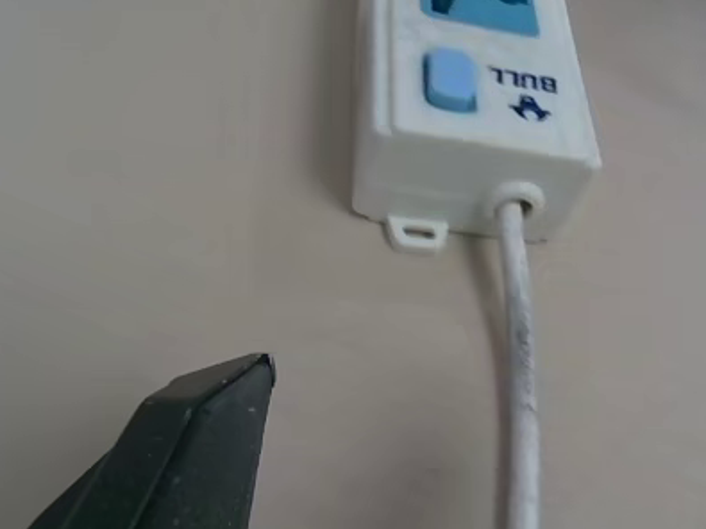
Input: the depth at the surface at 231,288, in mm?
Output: 176 millimeters or so.
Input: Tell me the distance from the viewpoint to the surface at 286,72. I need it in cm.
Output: 22.3 centimeters.
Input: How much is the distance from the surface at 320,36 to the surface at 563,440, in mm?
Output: About 148 millimeters apart.
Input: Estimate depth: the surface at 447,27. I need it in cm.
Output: It's 18.6 centimeters away.
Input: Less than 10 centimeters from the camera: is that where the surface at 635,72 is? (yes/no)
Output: no
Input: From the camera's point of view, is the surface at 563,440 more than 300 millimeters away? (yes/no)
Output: no
